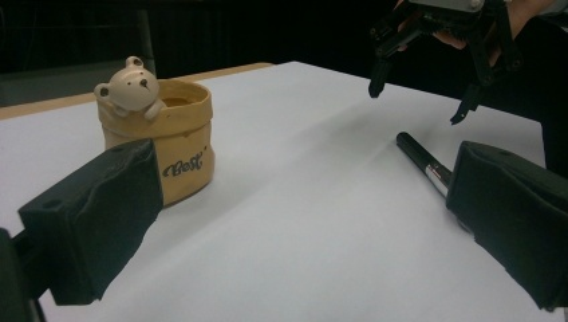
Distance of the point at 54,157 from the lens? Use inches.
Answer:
about 10.6 inches
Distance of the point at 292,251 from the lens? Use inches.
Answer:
about 7.7 inches
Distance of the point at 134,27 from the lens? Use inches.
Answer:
about 65.0 inches
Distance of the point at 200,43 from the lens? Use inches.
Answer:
about 93.0 inches
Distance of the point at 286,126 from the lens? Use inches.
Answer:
about 14.9 inches
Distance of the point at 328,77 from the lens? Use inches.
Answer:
about 25.1 inches
